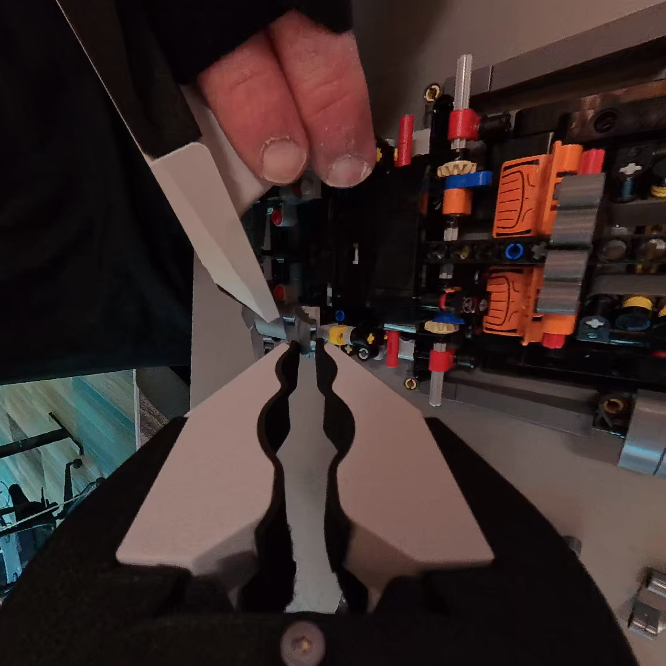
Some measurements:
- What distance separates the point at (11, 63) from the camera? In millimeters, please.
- about 223 millimeters
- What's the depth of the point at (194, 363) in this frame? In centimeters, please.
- about 29.7 centimeters
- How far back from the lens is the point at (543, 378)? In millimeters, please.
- about 144 millimeters
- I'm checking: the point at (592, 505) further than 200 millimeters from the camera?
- no
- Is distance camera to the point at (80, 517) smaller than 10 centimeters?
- yes
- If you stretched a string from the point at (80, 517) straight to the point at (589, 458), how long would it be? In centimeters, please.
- about 16.9 centimeters
